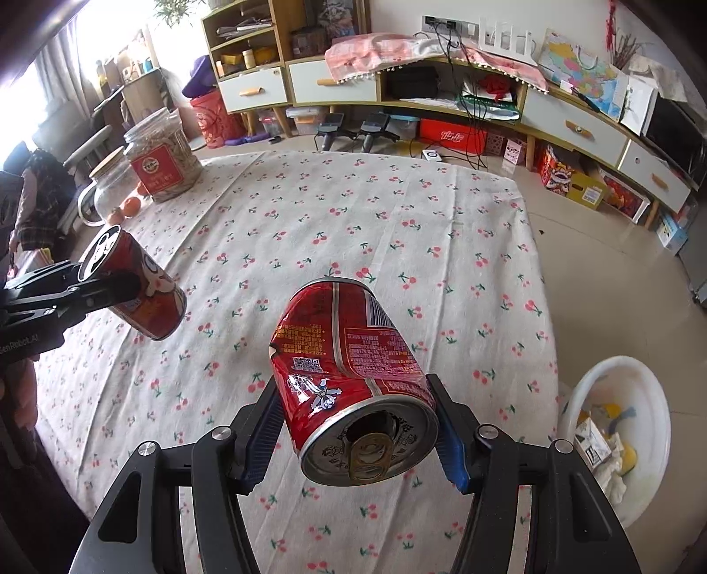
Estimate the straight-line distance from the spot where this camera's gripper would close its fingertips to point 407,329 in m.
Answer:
0.086

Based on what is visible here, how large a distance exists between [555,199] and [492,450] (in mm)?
1098

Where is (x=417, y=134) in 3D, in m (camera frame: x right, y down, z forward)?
(0.259, -0.735, 0.945)

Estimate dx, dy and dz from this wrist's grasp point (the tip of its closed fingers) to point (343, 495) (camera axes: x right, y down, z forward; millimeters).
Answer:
(-9, 81, 16)

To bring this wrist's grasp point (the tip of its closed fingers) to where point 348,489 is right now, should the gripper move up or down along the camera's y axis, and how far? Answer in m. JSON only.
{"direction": "down", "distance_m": 0.078}

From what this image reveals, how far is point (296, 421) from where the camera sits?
0.267 ft

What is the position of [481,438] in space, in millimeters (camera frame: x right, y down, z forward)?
(39, 40, 71)

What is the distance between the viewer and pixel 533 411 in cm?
16.3

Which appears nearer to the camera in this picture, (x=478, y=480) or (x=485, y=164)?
(x=478, y=480)

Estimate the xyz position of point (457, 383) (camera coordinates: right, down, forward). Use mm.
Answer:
(72, 51, 178)

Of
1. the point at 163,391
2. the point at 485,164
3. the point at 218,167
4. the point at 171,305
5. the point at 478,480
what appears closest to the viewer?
the point at 478,480

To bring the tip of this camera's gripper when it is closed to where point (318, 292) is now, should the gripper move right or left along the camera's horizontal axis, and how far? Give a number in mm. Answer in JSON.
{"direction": "left", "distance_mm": 19}

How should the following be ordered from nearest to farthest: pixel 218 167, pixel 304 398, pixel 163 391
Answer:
pixel 304 398 → pixel 163 391 → pixel 218 167

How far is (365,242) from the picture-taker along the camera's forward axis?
252 millimetres

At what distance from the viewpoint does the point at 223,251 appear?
26.7 cm

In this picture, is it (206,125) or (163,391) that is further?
(206,125)

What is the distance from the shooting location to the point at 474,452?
69 millimetres

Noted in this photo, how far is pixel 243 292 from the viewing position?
235mm

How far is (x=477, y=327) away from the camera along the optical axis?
0.651 ft

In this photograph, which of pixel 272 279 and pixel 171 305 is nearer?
pixel 171 305

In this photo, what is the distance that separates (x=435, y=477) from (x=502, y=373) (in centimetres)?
9.0

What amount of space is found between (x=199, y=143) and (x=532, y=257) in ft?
6.112

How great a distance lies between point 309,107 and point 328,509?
1.296 m

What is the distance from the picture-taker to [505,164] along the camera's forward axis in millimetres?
876

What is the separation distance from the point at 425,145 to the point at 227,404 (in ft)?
3.738

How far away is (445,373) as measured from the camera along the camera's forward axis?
18.2 cm

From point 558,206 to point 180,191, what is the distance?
3.668 ft
